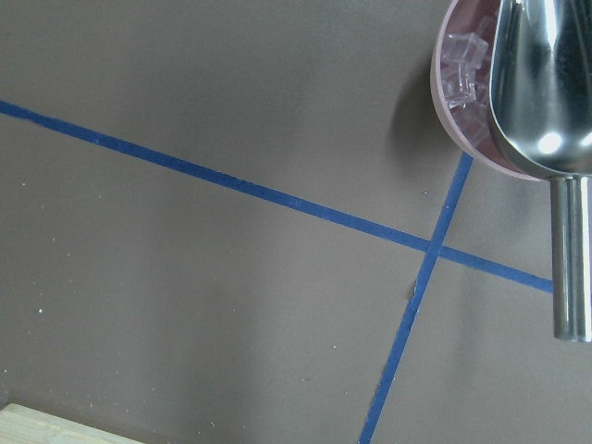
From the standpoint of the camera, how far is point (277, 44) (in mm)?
339

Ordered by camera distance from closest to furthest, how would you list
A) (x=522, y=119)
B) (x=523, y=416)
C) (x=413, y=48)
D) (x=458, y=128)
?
(x=522, y=119) < (x=458, y=128) < (x=413, y=48) < (x=523, y=416)

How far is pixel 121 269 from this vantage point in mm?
354

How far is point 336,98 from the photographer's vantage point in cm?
34.2

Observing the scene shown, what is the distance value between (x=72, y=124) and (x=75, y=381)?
215mm

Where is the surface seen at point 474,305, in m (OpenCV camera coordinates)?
(0.148, 0.071, 0.355)

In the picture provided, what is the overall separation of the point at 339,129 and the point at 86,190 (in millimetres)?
212

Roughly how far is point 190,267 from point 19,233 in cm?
14.3

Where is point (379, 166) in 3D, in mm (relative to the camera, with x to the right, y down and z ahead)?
(67, -43, 346)

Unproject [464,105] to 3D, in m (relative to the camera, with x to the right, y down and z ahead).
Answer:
(0.119, -0.082, 0.305)

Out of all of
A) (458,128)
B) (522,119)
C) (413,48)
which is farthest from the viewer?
(413,48)

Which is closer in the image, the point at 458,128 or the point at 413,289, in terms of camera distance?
the point at 458,128

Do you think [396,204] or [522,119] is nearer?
[522,119]

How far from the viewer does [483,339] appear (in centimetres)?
35.8

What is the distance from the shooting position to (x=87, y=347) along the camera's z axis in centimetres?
35.9

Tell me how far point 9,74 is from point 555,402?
1.727 feet

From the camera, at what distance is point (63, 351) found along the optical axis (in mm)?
360

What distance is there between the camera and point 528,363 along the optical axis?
359 millimetres

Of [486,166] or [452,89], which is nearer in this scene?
[452,89]

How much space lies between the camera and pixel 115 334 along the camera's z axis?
1.176 feet

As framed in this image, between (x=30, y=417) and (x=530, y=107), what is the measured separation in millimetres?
439

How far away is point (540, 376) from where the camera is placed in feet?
1.182

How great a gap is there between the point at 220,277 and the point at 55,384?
17.0 cm
